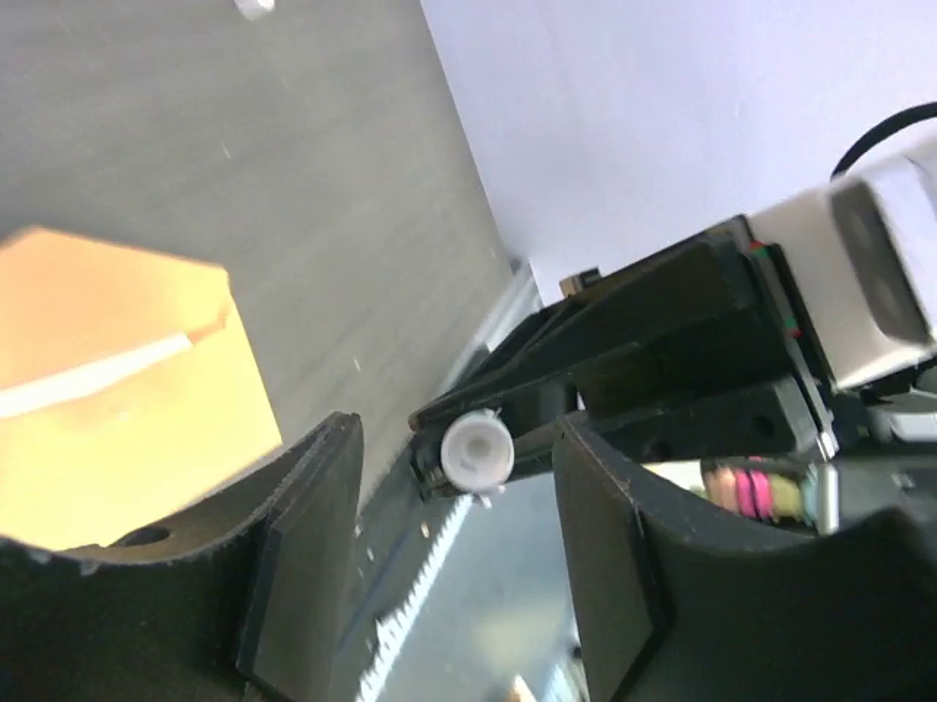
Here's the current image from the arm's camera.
Prompt: left or right of the jaws: the envelope at <135, 405>
Response: The envelope at <135, 405>? left.

Prompt: Moving forward 7 cm along where it's aimed, does the hand stay short of the envelope at <135, 405>? Reply YES or NO.
Response: YES

